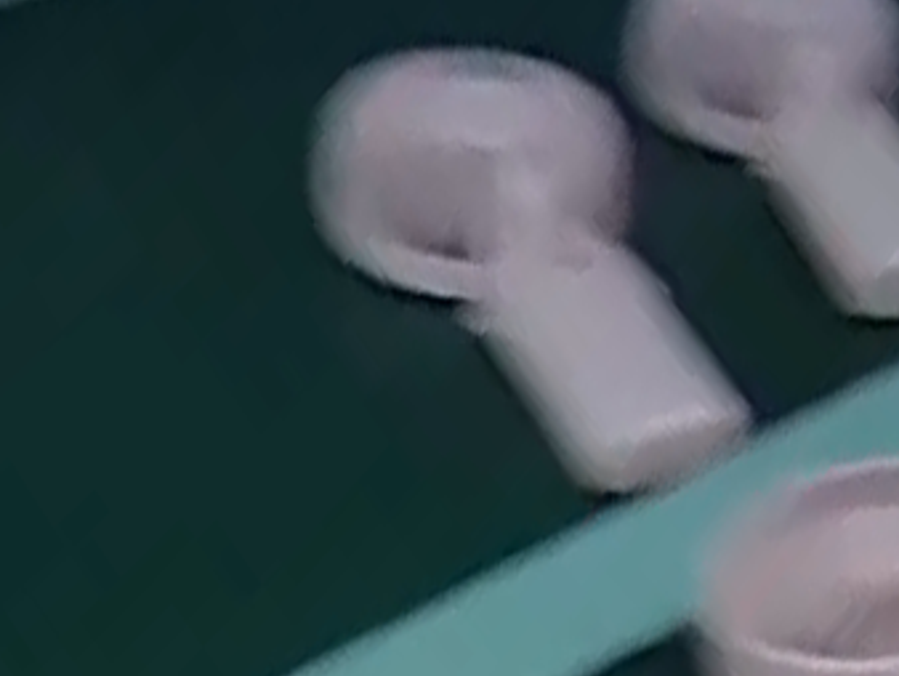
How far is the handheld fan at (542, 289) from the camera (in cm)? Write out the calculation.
Edge pixels: (351, 69), (741, 439)
Actual size ≈ 15.7 cm
Size in pixels = sqrt((741 - 351)^2 + (439 - 69)^2) = 538 px
Focal length ≈ 2110 px
Depth = focal length * actual size / size in pixels = 2110 * 15.7 / 538 = 61.6 cm
